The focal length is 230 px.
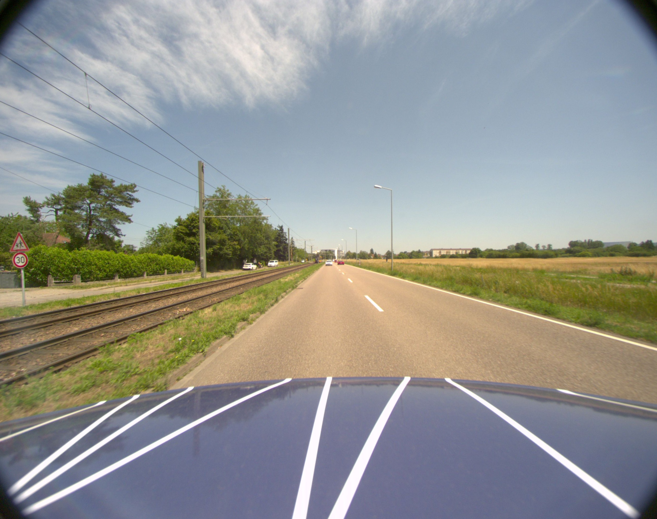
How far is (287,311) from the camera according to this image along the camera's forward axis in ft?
25.1

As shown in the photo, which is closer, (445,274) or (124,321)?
(124,321)

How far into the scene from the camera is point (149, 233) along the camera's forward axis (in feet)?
207

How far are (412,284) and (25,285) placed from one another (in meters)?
27.7

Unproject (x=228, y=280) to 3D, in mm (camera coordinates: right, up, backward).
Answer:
(-9681, -1747, -22075)

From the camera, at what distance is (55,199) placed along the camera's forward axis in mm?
36530

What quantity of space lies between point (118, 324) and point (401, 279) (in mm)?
15557

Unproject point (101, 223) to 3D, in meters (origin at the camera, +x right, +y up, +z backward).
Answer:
(-36.03, 6.07, -36.39)

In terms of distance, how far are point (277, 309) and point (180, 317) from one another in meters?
3.60

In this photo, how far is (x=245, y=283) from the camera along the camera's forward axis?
1912 cm

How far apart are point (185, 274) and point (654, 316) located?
3688cm

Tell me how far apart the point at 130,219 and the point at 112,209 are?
157 inches

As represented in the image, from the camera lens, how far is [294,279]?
17208mm

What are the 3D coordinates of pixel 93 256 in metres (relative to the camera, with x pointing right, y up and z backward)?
(-19.28, 0.47, -18.81)

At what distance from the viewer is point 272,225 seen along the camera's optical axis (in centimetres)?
6021

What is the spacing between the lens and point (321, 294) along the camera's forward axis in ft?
36.4

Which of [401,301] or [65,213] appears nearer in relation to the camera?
[401,301]

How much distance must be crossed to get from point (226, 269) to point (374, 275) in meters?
30.7

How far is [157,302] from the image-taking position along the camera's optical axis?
36.5 ft

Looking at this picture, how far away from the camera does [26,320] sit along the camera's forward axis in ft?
24.6

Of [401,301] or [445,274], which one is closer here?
[401,301]

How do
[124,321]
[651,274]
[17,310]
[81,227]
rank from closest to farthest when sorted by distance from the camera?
1. [124,321]
2. [17,310]
3. [651,274]
4. [81,227]

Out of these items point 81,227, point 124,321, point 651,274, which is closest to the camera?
point 124,321
